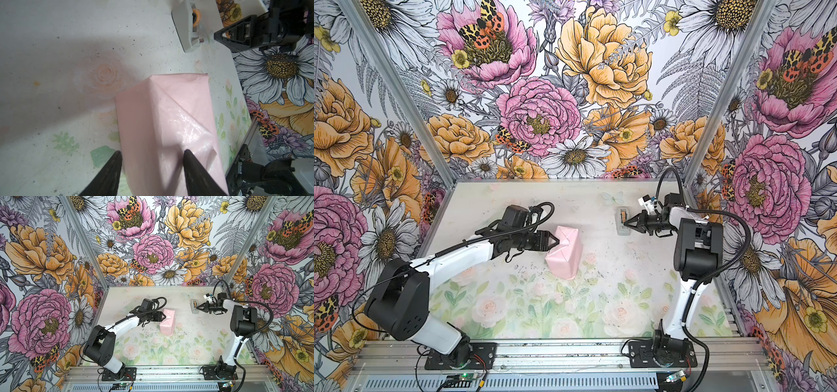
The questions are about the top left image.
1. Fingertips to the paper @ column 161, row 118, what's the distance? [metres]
The fingertips are 0.036 m from the paper @ column 161, row 118.
